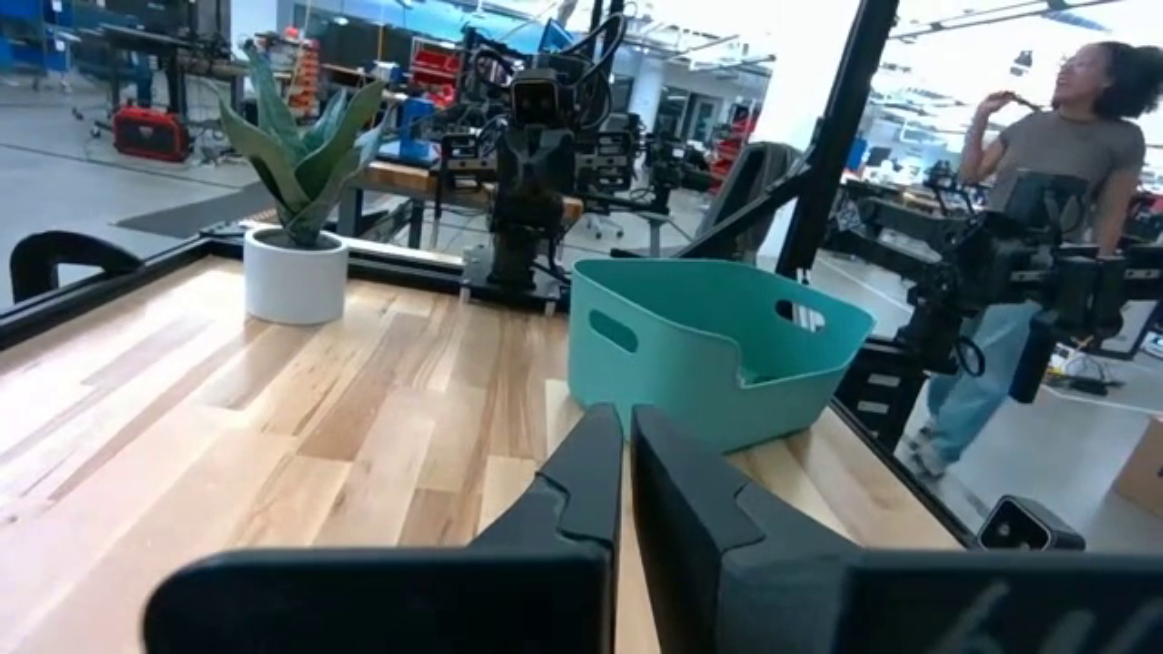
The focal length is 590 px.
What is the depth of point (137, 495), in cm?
33.3
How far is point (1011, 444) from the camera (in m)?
2.816
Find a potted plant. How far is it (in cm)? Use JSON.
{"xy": [304, 160], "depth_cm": 53.5}
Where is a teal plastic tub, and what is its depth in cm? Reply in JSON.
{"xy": [684, 342], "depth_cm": 43.5}
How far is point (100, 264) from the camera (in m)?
0.563
